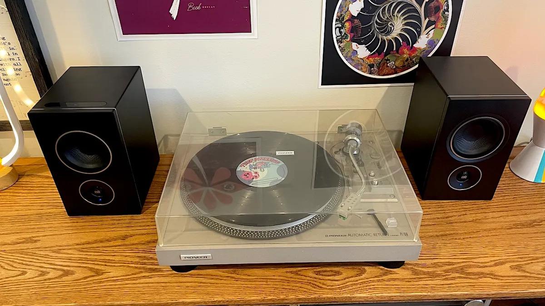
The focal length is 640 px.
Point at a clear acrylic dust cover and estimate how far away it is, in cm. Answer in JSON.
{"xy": [286, 181], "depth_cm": 116.8}
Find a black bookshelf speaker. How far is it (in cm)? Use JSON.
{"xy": [98, 139], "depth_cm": 113.3}
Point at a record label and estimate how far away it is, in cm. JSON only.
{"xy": [261, 171], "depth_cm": 119.2}
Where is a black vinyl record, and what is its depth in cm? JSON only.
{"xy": [262, 185], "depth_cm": 115.9}
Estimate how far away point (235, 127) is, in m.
1.312
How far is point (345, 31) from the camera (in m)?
1.275
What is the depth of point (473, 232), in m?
1.193
